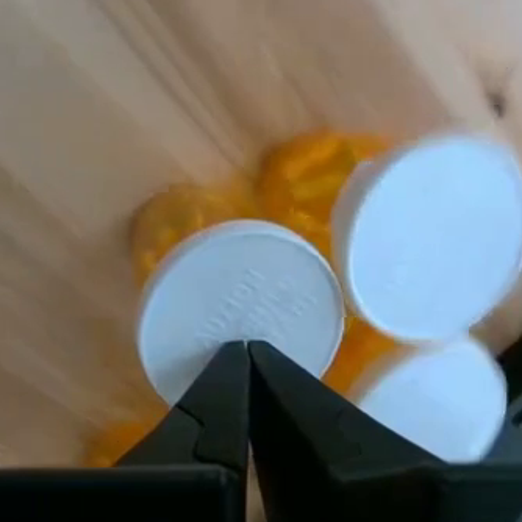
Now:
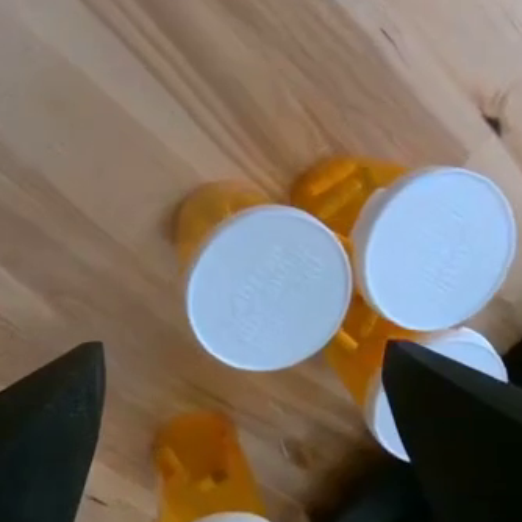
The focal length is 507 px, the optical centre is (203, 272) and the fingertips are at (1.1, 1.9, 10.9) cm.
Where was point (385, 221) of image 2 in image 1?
[372, 207]
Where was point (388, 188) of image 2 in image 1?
[375, 162]
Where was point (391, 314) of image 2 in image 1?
[380, 322]
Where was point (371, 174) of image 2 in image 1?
[354, 153]
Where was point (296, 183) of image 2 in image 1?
[269, 156]
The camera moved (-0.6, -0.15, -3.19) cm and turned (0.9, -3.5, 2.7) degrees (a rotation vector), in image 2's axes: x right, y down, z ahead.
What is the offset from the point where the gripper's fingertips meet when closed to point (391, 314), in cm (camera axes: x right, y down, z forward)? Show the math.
Same point in image 1: (380, 322)
Lens distortion: small
Corrected for the turn = (380, 322) rotated by (-0.9, 3.5, -2.7) degrees = (418, 322)
Shift in x = 418 - 391 = 27 px
Pixels from centre = 418 - 203 = 215 px
Depth = (focal length · move right - pixels from centre · move ahead) / shift = (507 · (-0.6) - 215 · (-3.19)) / 27 = (-304.2 - (-685.85)) / 27 = 381.65 / 27 = 14.1 cm
Right of the camera = (x - centre x) · depth / focal length = (391 - 203) · 14.1 / 507 = 5.2 cm
Down from the camera = (y - centre y) · depth / focal length = (314 - 272) · 14.1 / 507 = 1.2 cm
From the fingertips = (right, down, depth) - fingertips = (5.2, 1.2, 14.1) - (1.1, 1.9, 10.9) = (4.1, -0.7, 3.2) cm
Between the fingers? no
